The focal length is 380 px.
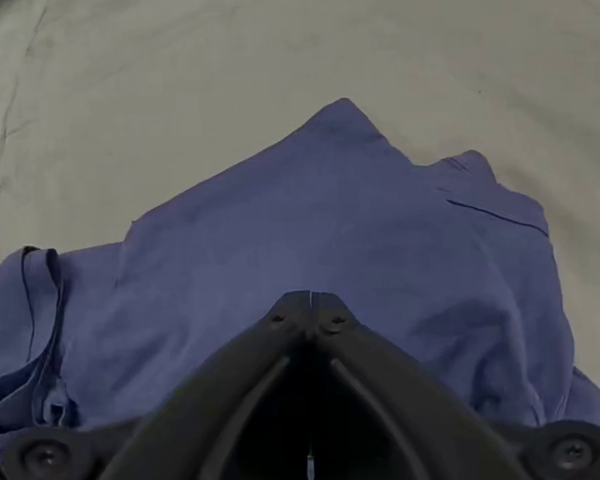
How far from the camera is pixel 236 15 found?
0.293 metres

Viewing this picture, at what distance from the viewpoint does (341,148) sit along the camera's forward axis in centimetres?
21.4

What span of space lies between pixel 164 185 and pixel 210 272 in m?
0.082

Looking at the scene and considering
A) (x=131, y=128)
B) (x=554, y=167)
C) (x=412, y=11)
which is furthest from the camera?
(x=131, y=128)

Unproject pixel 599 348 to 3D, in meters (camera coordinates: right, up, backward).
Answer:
(0.141, -0.063, -0.148)

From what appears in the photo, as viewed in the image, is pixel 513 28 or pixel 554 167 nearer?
pixel 554 167

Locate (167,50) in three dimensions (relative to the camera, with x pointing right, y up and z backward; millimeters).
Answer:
(-123, 165, -302)

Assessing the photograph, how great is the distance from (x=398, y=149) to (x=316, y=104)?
0.065 metres

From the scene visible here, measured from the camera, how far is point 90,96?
31.3 cm

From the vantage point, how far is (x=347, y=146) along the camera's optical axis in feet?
0.701

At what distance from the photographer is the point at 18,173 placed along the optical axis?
0.308 metres

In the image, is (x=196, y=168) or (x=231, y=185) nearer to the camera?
(x=231, y=185)

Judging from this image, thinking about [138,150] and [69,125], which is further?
[69,125]

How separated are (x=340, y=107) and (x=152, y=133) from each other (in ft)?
0.476

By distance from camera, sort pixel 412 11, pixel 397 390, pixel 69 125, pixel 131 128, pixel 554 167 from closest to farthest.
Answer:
pixel 397 390 < pixel 554 167 < pixel 412 11 < pixel 131 128 < pixel 69 125

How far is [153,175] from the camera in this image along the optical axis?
10.09 inches

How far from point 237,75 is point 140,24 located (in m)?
0.169

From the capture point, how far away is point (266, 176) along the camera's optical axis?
0.728 ft

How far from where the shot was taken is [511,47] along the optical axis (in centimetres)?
20.8

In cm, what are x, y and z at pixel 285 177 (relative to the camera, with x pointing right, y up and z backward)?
(-0.9, 3.6, -21.7)

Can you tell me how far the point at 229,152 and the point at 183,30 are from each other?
0.520ft

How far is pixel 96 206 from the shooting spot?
0.866 feet

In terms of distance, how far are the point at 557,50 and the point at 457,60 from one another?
74 millimetres
